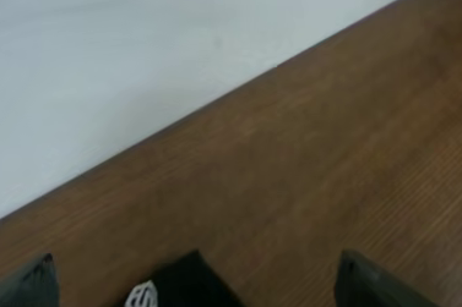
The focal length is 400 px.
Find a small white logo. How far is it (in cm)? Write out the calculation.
Position in the image: (142, 302)
Endpoints: (124, 304), (157, 301)
Size in pixels = sqrt((157 - 124)^2 + (304 - 301)^2) = 33 px
Actual size ≈ 1.6 cm
Depth = focal length * actual size / size in pixels = 400 * 1.6 / 33 = 19.4 cm
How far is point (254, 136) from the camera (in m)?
0.256
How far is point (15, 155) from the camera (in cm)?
19.4
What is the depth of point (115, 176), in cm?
23.1
